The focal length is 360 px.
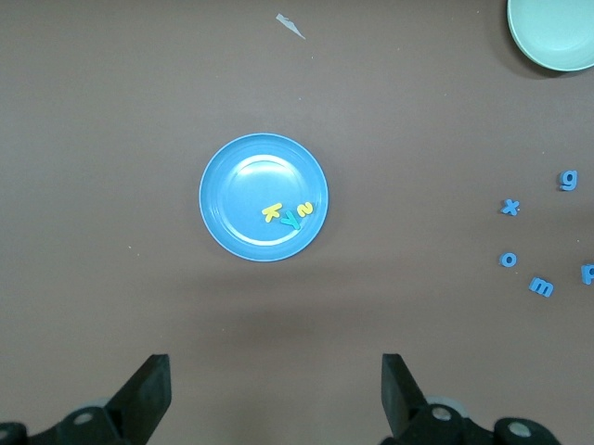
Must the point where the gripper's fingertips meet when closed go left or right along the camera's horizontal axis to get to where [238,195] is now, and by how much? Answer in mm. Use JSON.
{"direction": "left", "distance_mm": 87}

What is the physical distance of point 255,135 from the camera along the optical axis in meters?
0.545

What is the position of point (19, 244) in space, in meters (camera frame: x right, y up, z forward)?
(-0.447, -0.028, 0.570)

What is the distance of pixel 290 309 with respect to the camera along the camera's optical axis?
599 mm

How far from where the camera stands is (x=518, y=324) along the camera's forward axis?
619mm

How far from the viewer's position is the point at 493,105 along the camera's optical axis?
0.576 metres

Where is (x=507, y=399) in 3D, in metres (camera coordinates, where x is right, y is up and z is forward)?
(0.368, -0.307, 0.633)

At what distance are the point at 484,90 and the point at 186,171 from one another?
49.5 centimetres

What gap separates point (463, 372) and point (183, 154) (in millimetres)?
600

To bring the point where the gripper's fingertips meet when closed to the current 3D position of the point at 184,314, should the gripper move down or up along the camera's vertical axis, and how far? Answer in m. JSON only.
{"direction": "down", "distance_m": 0.084}

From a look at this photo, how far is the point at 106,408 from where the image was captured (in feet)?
0.369

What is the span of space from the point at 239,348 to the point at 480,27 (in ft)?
2.126

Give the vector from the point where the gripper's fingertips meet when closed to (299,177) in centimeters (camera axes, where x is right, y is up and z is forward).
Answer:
(0.9, 14.0, 40.5)

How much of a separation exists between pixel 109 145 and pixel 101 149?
0.014 meters

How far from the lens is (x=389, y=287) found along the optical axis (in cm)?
60.2

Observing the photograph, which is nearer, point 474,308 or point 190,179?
point 190,179

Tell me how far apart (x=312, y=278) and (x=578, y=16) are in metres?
0.592

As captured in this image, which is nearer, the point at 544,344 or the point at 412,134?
the point at 412,134

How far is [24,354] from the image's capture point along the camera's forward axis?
23.19 inches

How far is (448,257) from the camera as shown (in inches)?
23.65

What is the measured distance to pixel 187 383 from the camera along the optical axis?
606mm

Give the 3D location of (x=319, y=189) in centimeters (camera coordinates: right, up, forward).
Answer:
(3.1, 5.7, 56.0)

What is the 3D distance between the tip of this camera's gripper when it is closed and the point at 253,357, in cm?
47.4

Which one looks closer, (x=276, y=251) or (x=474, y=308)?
(x=276, y=251)

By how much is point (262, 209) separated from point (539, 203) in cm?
46.3
